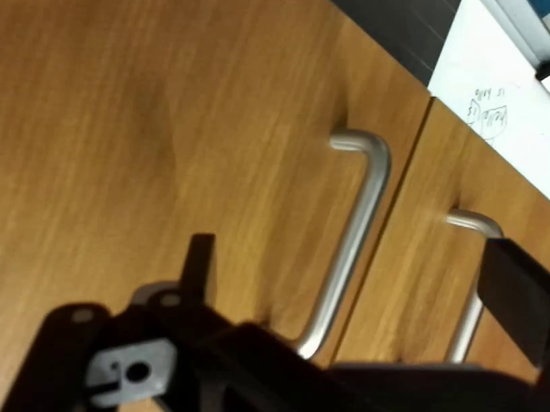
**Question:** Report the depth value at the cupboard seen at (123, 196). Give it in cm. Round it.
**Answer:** 17 centimeters

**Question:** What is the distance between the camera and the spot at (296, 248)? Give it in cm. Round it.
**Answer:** 23 centimeters

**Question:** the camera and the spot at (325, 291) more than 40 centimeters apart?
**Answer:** No

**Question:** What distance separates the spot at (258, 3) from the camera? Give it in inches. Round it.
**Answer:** 8 inches

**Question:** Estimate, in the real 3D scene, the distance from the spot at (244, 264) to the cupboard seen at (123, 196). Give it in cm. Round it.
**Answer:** 6 centimeters

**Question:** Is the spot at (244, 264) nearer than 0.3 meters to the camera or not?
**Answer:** Yes

